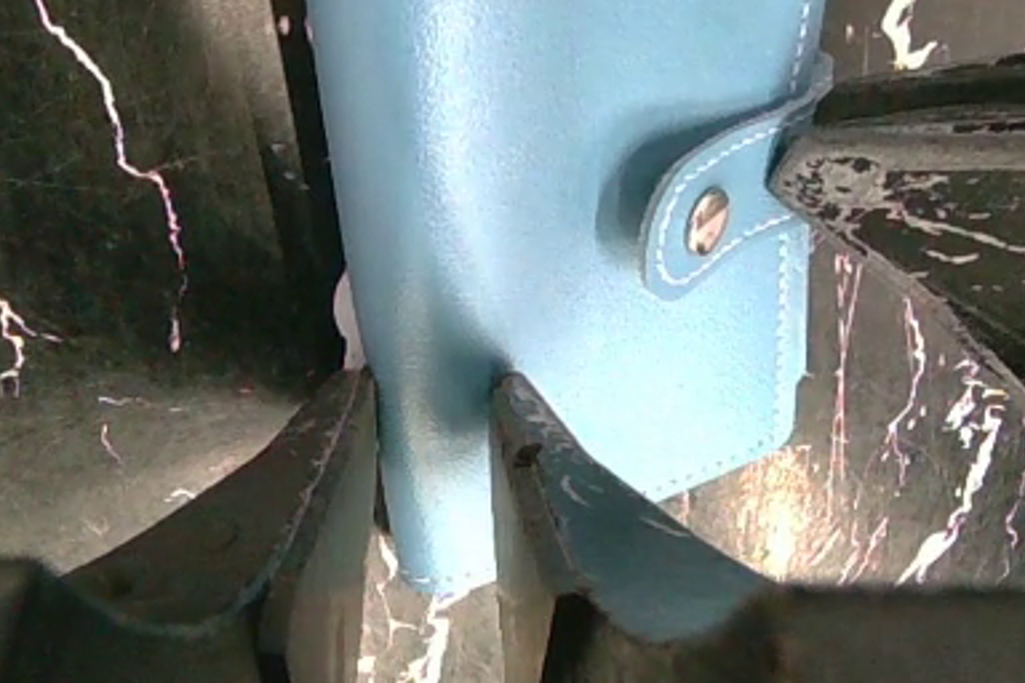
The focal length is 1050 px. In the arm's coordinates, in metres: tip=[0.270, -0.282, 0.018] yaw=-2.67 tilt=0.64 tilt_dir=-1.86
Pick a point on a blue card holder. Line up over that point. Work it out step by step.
Blue card holder: at (564, 17)
Spot straight below the gripper: (428, 395)
Error right in the image: about 0.011 m
Error up in the image: about 0.055 m
Image right, in the arm's axes = (cos(yaw), sin(yaw)) = (cos(-2.67), sin(-2.67)) = (-0.891, -0.454)
Image up, in the arm's axes = (-sin(yaw), cos(yaw)) = (0.454, -0.891)
Move = error right * image right + error up * image up = 0.011 * (-0.891, -0.454) + 0.055 * (0.454, -0.891) = (0.015, -0.054) m
New position = tip + move = (0.270, -0.282) + (0.015, -0.054) = (0.285, -0.336) m
Length of the move = sqrt(0.015^2 + (-0.054)^2) = 0.056 m
Lined up to begin with (within 0.02 m)? 0.056 >= 0.02, so no
